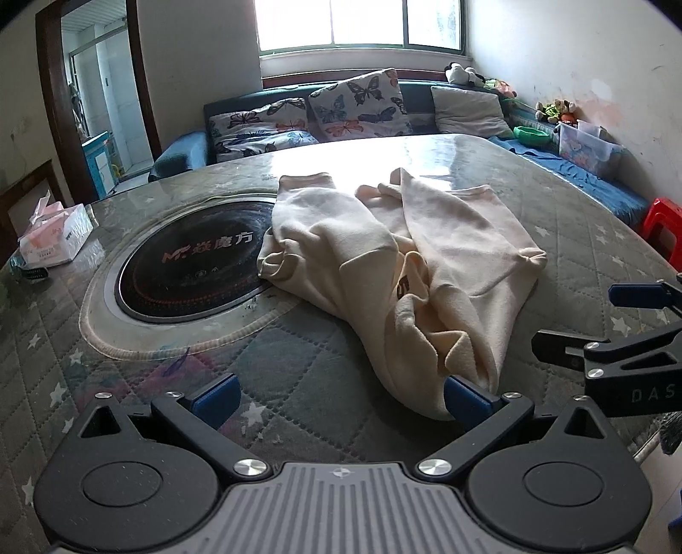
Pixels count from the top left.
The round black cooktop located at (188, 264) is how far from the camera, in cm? 31.4 centimeters
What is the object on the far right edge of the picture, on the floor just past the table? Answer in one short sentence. It is a red plastic stool.
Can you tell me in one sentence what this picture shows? A robot gripper is in front of a table with a quilted grey cover, where a cream garment lies beside a round black cooktop, with a sofa and cushions under a window behind.
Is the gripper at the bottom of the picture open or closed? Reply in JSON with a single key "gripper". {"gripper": "open"}
